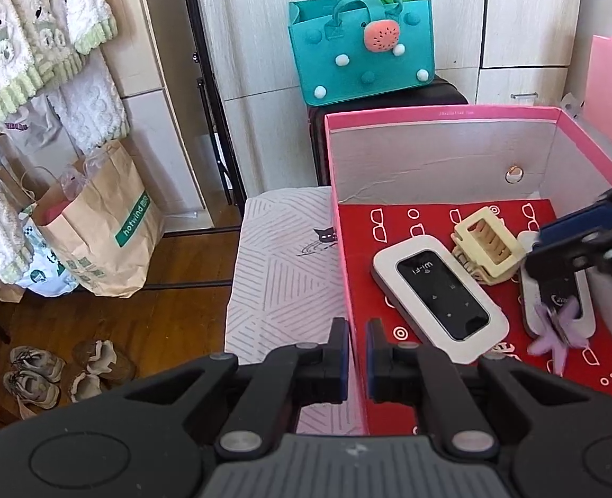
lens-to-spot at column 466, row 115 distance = 284 millimeters
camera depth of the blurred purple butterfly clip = 231 millimeters
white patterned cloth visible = yep
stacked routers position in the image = not in view
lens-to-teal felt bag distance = 715 millimeters
